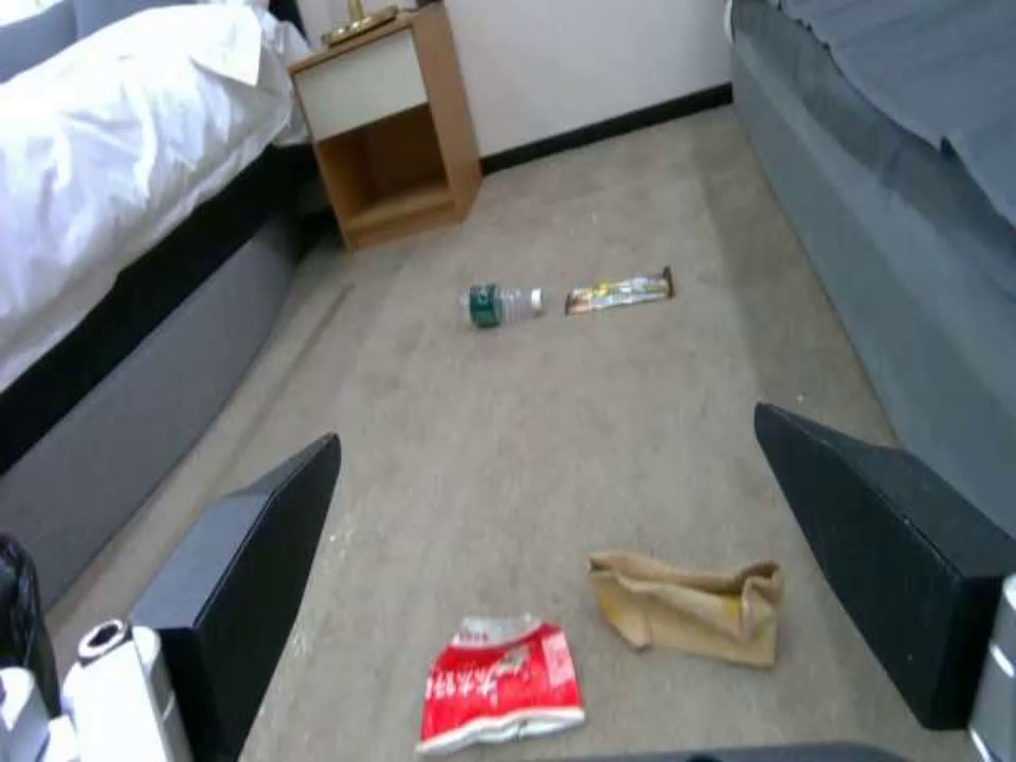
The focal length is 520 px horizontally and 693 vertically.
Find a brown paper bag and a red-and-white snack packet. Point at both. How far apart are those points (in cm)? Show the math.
Brown paper bag: pixel (710, 615), depth ≈ 48.5 cm
Red-and-white snack packet: pixel (503, 684), depth ≈ 52.4 cm
Difference in the image plane ≈ 20.5 cm
Depth difference = 52.4 - 48.5 = 3.9 cm
Straight-line distance = √(difference in the image plane² + depth difference²) = √(20.5² + 3.9²) = 20.9 cm
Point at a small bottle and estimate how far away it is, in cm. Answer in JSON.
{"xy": [492, 305], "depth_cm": 104.5}
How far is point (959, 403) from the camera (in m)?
0.414
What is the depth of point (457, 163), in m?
1.559
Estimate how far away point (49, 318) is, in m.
0.821
